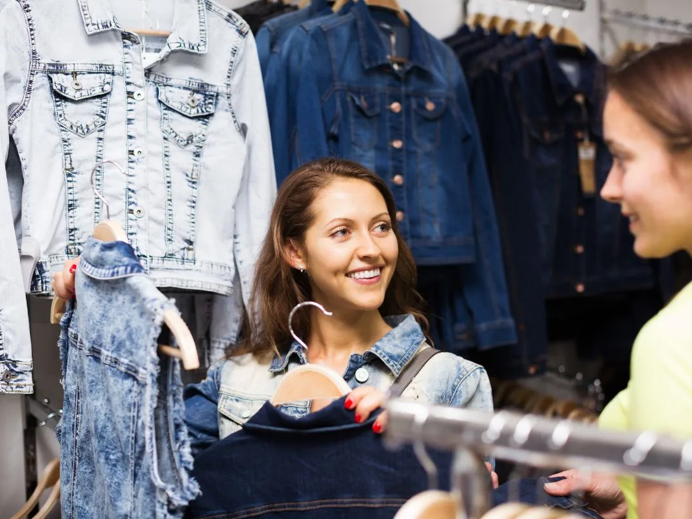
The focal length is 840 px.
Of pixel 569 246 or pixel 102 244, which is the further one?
pixel 569 246

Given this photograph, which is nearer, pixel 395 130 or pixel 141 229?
pixel 141 229

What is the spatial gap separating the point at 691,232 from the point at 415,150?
1518 mm

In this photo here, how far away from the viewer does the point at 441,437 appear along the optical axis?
31.1 inches

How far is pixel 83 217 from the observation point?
1.91 meters

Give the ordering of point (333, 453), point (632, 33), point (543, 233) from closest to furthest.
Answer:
point (333, 453) < point (543, 233) < point (632, 33)

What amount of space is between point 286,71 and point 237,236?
0.49 metres

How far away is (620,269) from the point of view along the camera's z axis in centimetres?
299

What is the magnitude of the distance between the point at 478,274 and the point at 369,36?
77cm

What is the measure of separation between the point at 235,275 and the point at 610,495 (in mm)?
1200

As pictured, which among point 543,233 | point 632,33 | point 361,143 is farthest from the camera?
point 632,33

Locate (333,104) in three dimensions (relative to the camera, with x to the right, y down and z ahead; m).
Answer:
(-0.03, -0.42, 2.31)

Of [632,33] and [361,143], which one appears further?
[632,33]

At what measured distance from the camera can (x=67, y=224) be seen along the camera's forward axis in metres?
1.91

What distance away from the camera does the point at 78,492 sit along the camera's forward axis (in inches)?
54.7

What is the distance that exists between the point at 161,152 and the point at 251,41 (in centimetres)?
41

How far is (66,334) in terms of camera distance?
1.49 m

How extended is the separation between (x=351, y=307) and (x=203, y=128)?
67cm

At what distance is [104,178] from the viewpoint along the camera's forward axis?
1.93 m

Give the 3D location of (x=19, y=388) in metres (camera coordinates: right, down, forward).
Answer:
(-0.68, 0.27, 1.74)

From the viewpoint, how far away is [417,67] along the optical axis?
8.00 feet

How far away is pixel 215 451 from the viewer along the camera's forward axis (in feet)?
4.33

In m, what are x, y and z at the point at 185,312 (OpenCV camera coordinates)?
(-0.43, 0.14, 2.26)
